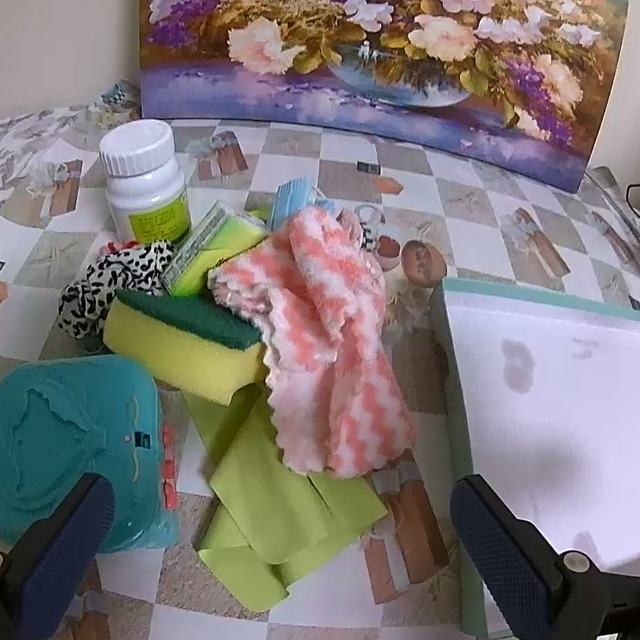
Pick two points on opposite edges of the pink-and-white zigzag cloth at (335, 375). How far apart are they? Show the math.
True span ≈ 14.6 cm
Edges: (275, 230), (374, 468)
Span in pixels = sqrt((374 - 275)^2 + (468 - 230)^2) = 258 px
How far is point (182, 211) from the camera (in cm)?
26.9
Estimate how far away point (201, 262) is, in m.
0.23
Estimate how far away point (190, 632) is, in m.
0.17
